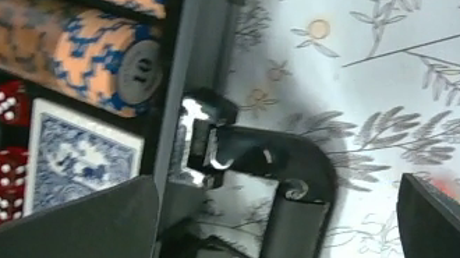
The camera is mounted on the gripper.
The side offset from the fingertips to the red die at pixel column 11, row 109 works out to 13.0 centimetres left.
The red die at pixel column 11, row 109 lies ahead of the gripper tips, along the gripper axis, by 9.6 centimetres.
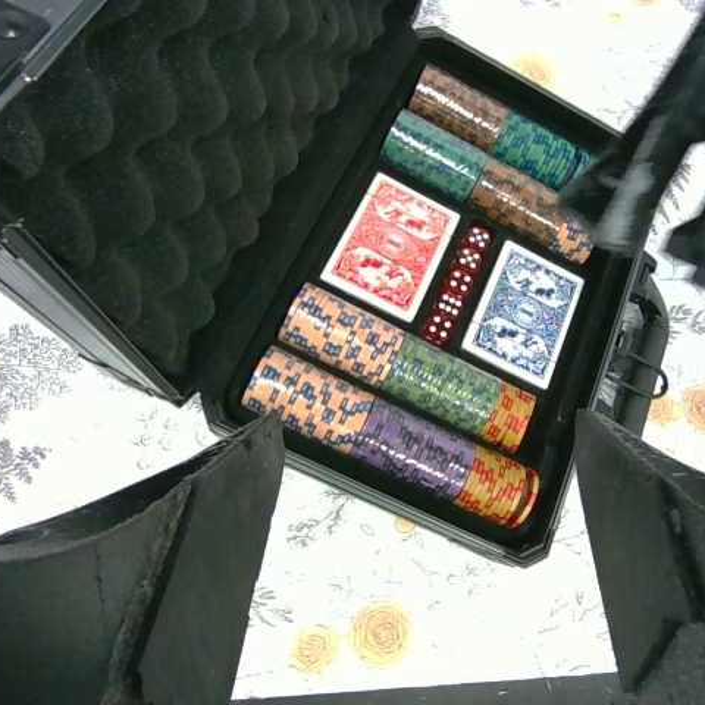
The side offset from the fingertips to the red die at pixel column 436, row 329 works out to 0.4 centimetres right.
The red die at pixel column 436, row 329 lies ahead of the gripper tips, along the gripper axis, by 17.5 centimetres.
